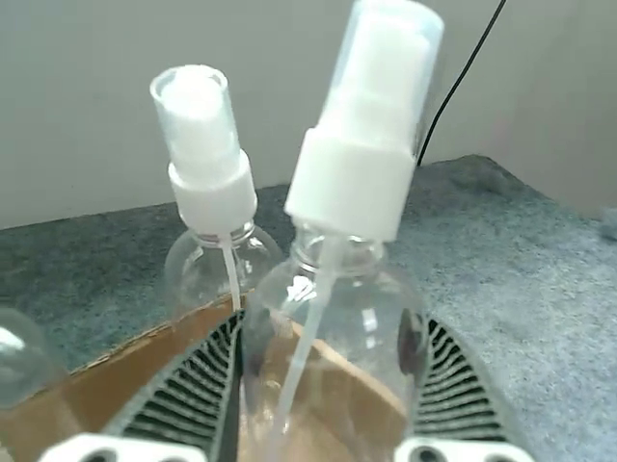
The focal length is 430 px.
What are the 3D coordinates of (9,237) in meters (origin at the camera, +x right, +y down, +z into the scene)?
(-0.214, 0.004, 0.300)

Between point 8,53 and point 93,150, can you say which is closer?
point 8,53

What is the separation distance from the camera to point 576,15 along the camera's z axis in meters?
0.430

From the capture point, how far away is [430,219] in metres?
0.355

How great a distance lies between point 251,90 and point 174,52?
0.062m

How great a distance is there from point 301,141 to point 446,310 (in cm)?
19.8

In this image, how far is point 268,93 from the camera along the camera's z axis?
1.139 ft

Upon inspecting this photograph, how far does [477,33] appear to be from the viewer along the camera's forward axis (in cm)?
39.6

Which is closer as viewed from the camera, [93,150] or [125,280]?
[125,280]

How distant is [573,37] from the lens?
17.46 inches

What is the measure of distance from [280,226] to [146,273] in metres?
0.103

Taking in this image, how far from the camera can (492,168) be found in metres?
0.443

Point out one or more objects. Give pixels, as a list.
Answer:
- capped bottle [333,319]

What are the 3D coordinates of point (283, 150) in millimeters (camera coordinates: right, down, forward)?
(-32, -71, 380)

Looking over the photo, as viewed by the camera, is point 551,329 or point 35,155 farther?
point 35,155

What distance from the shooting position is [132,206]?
34.5 cm

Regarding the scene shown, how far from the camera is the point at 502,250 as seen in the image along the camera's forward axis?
1.058 ft

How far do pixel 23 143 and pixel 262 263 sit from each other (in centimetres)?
24.6
